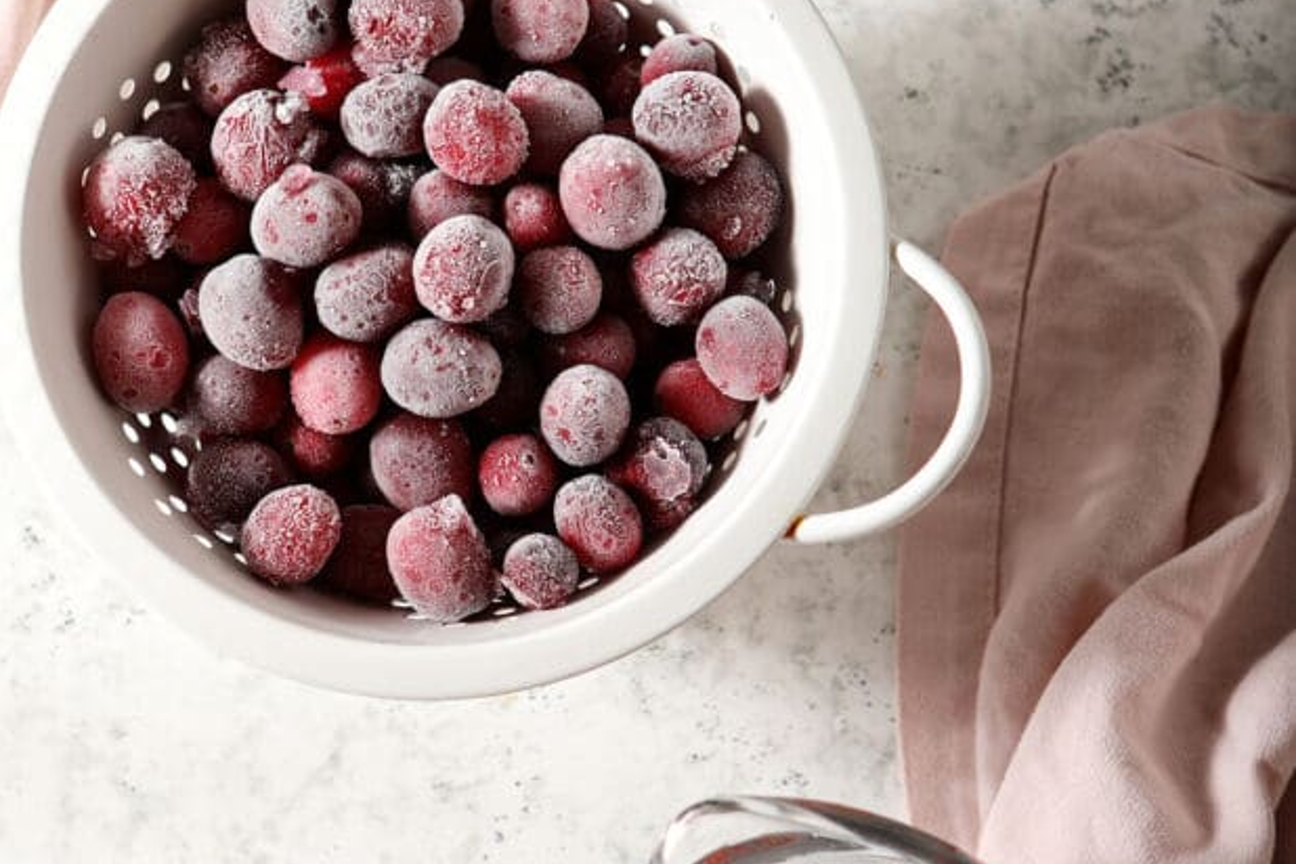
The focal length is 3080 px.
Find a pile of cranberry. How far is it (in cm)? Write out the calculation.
Location: (437, 273)
Opposite edges: (181, 99), (707, 460)
Span in pixels = √((707 − 181)² + (460 − 99)²) = 638 px
Physical span ≈ 12.1 cm
Depth = focal length × physical span / span in pixels = 3080 × 12.1 / 638 = 58.4 cm
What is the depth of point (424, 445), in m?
0.577
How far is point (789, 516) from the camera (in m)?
0.553
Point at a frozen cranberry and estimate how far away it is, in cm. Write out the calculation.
Location: (137, 196)
Opposite edges: (122, 258), (152, 137)
Span in pixels = √((152 − 122)² + (258 − 137)²) = 125 px
Physical span ≈ 2.4 cm
Depth = focal length × physical span / span in pixels = 3080 × 2.4 / 125 = 59.1 cm
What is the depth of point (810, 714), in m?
0.657
